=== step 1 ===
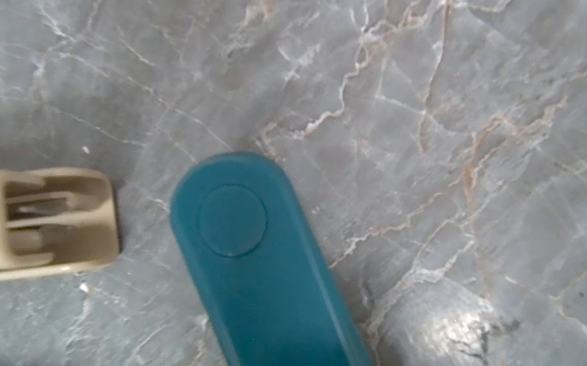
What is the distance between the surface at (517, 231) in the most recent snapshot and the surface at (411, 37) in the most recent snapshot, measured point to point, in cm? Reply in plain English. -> Around 6.7 centimeters, point to point.
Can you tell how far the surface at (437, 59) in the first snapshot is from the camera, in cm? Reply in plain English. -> About 10.6 centimeters from the camera.
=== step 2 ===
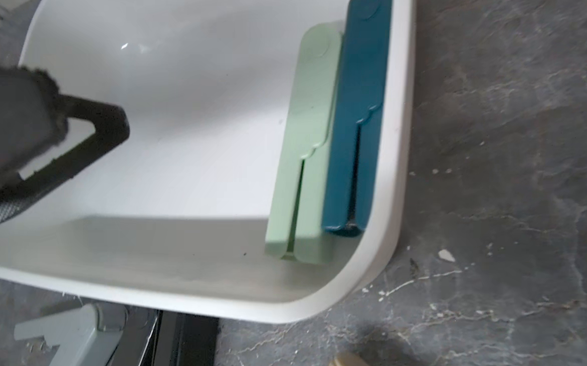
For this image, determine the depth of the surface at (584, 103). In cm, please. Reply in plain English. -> About 15.7 centimeters from the camera.
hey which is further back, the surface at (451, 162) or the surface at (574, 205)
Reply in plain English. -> The surface at (451, 162) is deeper.
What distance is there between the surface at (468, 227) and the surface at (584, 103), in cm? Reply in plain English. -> It comes to 8.2 centimeters.
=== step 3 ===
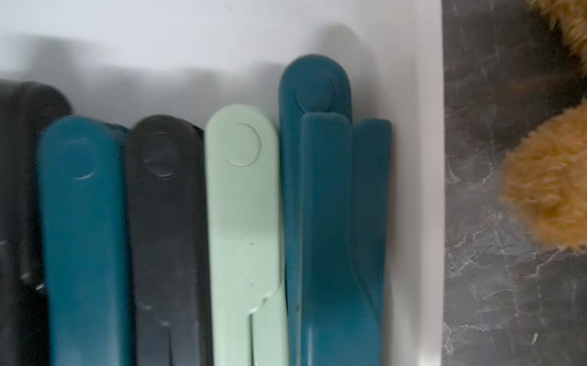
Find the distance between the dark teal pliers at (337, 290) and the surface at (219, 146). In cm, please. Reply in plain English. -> roughly 7.2 centimeters
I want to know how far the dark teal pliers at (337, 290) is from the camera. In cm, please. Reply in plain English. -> That's 11.7 centimeters.
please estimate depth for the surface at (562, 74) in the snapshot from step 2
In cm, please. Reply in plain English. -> Approximately 16.7 centimeters.
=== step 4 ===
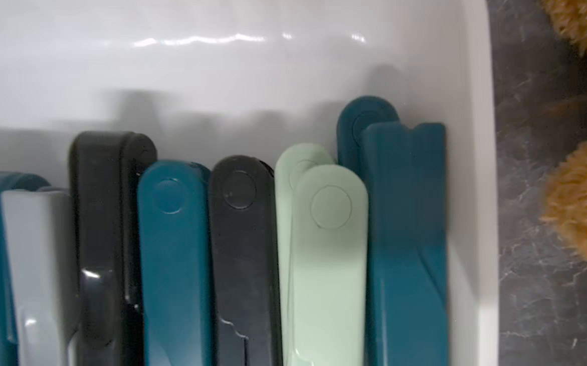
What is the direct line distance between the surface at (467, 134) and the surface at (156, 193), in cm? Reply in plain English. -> Approximately 13.4 centimeters.
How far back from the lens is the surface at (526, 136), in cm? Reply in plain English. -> I'd say 17.9 centimeters.
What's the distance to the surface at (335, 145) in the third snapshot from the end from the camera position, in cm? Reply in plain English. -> About 19.6 centimeters.
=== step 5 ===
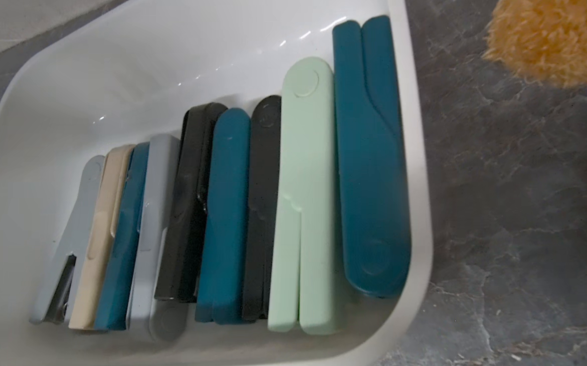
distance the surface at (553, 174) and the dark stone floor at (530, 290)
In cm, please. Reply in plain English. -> They're about 6.1 centimeters apart.
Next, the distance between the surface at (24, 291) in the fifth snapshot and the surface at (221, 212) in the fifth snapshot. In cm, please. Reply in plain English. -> About 20.4 centimeters apart.
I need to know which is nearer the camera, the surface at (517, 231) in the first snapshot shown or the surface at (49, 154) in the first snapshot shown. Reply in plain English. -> The surface at (517, 231) in the first snapshot shown, it seems.
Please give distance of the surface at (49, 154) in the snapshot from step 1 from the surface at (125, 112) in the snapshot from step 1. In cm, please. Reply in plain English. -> Looks like 2.8 centimeters.
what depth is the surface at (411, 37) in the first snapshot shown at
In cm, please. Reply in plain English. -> Depth: 10.8 centimeters.
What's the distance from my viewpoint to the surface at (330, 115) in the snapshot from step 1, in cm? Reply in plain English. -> I'd estimate 11.0 centimeters.
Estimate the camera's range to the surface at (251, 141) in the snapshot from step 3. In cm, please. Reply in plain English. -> About 14.4 centimeters from the camera.
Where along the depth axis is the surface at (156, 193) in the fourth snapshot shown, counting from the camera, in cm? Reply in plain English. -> Its depth is about 16.4 centimeters.
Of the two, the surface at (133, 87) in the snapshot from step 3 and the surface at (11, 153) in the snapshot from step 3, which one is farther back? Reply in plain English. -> The surface at (133, 87) in the snapshot from step 3 is farther.
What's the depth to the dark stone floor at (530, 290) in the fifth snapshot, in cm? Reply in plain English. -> The dark stone floor at (530, 290) in the fifth snapshot sits about 15.6 centimeters away.
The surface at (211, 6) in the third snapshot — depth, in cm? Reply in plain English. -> That's 16.6 centimeters.
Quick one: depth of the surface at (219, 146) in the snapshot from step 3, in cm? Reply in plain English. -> Depth: 14.5 centimeters.
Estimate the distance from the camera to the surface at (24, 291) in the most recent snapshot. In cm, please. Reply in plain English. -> I'd estimate 30.9 centimeters.
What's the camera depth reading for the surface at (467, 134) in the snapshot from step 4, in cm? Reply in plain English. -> Close to 11.7 centimeters.
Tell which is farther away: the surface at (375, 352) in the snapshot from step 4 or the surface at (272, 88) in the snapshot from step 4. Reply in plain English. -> That would be the surface at (272, 88) in the snapshot from step 4.
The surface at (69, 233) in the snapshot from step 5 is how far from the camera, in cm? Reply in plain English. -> About 30.9 centimeters from the camera.
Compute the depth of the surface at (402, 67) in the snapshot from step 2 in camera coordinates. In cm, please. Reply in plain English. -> It's 13.9 centimeters away.
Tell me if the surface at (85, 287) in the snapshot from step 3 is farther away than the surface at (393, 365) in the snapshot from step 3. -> yep
